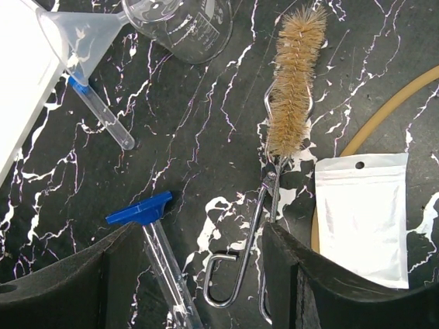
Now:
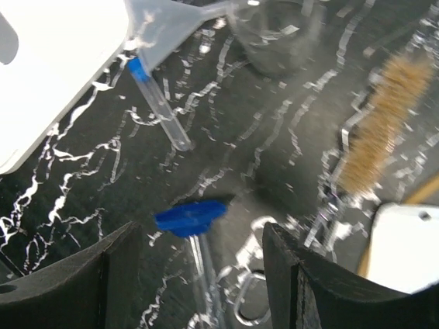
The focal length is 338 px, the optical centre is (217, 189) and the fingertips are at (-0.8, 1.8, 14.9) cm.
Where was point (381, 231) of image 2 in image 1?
[323, 188]
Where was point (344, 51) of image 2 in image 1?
[253, 24]
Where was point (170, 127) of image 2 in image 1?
[115, 130]
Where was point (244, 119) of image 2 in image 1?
[178, 109]
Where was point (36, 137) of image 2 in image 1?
[3, 165]
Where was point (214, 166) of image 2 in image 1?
[161, 158]
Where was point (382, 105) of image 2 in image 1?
[287, 64]
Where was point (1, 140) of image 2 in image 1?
out of view
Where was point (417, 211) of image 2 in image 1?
[352, 162]
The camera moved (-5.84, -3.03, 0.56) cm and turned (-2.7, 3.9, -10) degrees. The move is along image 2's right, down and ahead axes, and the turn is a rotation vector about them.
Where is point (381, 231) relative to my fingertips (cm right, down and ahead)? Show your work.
Same point in image 1: (323, 188)
Lens distortion: small
Corrected for the turn = (323, 188) rotated by (2.7, -3.9, 10) degrees = (298, 188)
Shift in x = 298 - 381 = -83 px
Pixels from centre = 298 - 217 = 81 px
Depth = (focal length × move right - pixels from centre × move ahead) / shift = (338 × (-5.84) - 81 × 0.56) / (-83) = (-1973.92 - 45.36) / (-83) = -2019.28 / (-83) = 24.3 cm
Right of the camera = (x - centre x) × depth / focal length = (381 - 217) × 24.3 / 338 = 11.8 cm
Down from the camera = (y - centre y) × depth / focal length = (231 - 189) × 24.3 / 338 = 3.0 cm
From the fingertips = (right, down, depth) - fingertips = (11.8, 3.0, 24.3) - (-0.8, 1.8, 14.9) = (12.6, 1.2, 9.4) cm
If I closed now, would that point be between the fingertips? no
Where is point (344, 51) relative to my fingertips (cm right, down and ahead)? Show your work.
Same point in image 1: (253, 24)
Lens distortion: small
Corrected for the turn = (253, 24) rotated by (2.7, -3.9, 10) degrees = (260, 12)
Shift in x = 260 - 344 = -84 px
Pixels from centre = 260 - 217 = 43 px
Depth = (focal length × move right - pixels from centre × move ahead) / shift = (338 × (-5.84) - 43 × 0.56) / (-84) = (-1973.92 - 24.08) / (-84) = -1998 / (-84) = 23.8 cm
Right of the camera ≈ 9.0 cm
Down from the camera ≈ -9.8 cm
From the fingertips = (right, down, depth) - fingertips = (9.0, -9.8, 23.8) - (-0.8, 1.8, 14.9) = (9.8, -11.6, 8.9) cm
If I closed now, would that point be between the fingertips? no
